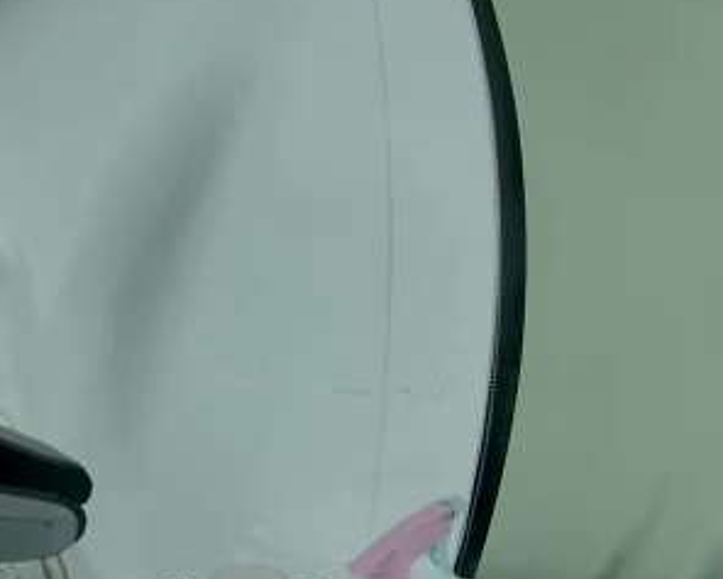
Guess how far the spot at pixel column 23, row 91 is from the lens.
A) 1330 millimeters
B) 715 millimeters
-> B) 715 millimeters
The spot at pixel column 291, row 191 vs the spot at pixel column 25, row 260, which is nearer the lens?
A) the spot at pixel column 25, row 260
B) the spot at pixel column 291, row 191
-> B) the spot at pixel column 291, row 191
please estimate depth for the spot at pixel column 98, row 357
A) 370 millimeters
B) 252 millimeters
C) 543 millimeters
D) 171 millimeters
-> C) 543 millimeters
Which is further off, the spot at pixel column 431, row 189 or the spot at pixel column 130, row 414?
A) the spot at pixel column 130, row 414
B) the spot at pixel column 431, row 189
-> A) the spot at pixel column 130, row 414
